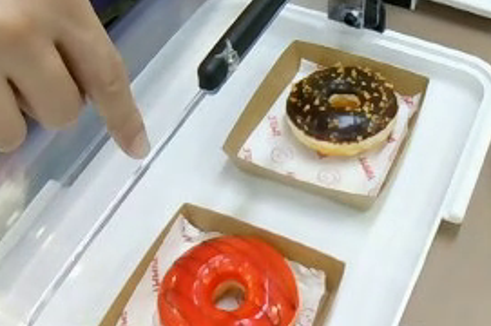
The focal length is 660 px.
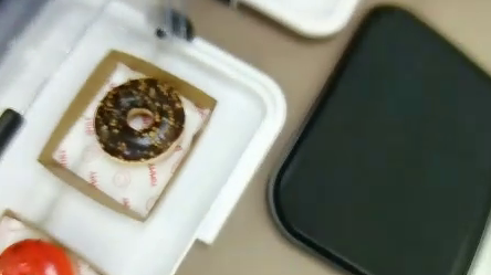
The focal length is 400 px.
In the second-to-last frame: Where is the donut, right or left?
right

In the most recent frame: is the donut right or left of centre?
left

